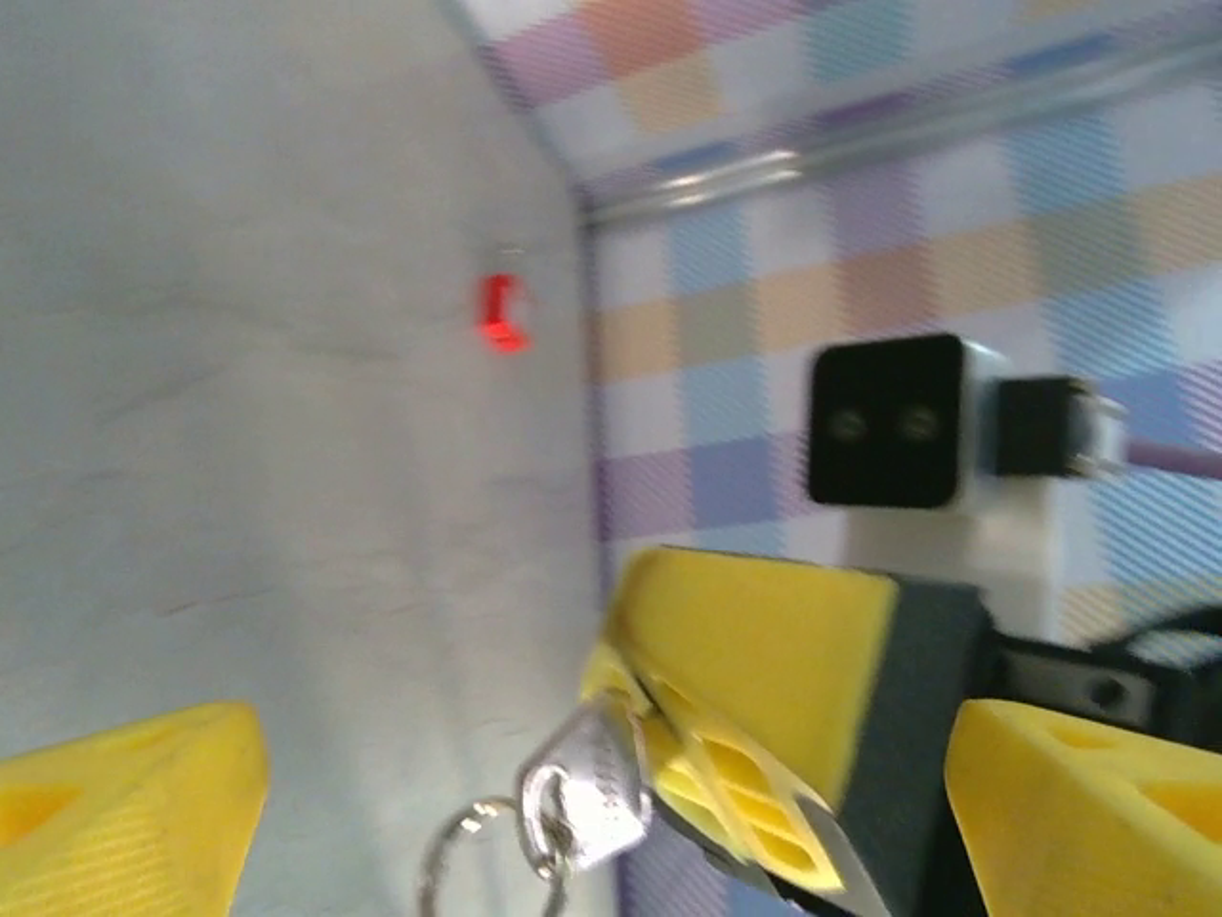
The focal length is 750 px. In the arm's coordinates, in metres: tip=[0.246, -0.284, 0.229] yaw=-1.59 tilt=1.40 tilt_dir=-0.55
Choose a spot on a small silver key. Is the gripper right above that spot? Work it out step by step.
Small silver key: pixel (596, 789)
Spot straight below the gripper: left of the picture
Offset right in the picture ~ 0.012 m
Offset up in the picture ~ -0.004 m
Picture right, in the arm's axes = (cos(yaw), sin(yaw)) = (cos(-1.59), sin(-1.59)) = (-0.019, -1.000)
Picture up, in the arm's axes = (-sin(yaw), cos(yaw)) = (1.000, -0.019)
Move = offset right * picture right + offset up * picture up = 0.012 * (-0.019, -1.000) + (-0.004) * (1.000, -0.019) = (-0.004, -0.012) m
Goal = tip + move = (0.246, -0.284) + (-0.004, -0.012) = (0.242, -0.296) m
Distance to move = sqrt((-0.004)**2 + (-0.012)**2) = 0.013 m
Lined up (within 0.02 m)? 0.013 < 0.02, so yes
